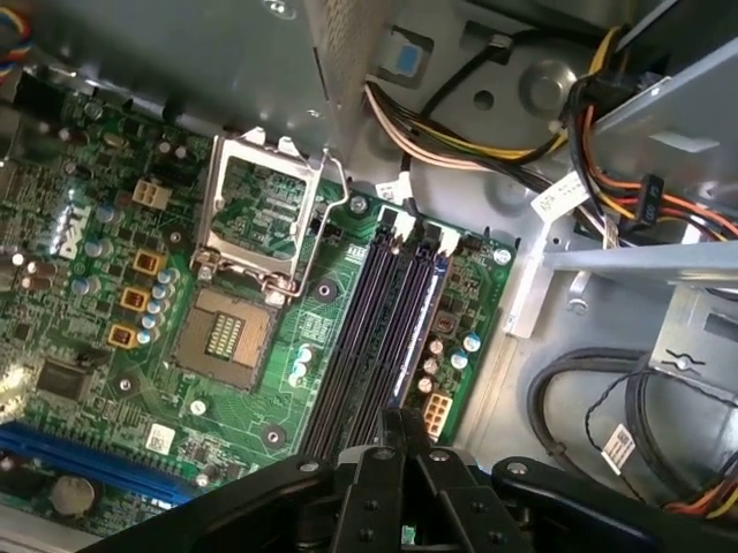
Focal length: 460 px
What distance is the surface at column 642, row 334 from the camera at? In this image, the depth of the surface at column 642, row 334 is roughly 9.0 in.
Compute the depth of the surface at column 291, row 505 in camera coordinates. The surface at column 291, row 505 lies at roughly 3.8 in from the camera.
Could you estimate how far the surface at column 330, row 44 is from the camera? Looking through the camera, the surface at column 330, row 44 is about 4.4 in away.
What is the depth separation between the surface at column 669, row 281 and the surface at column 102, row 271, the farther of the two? The surface at column 102, row 271 is farther from the camera than the surface at column 669, row 281 by 1.6 in.
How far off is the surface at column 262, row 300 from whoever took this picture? The surface at column 262, row 300 lies at roughly 8.5 in from the camera.
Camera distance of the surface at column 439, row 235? From where the picture was taken, the surface at column 439, row 235 is about 7.8 in away.
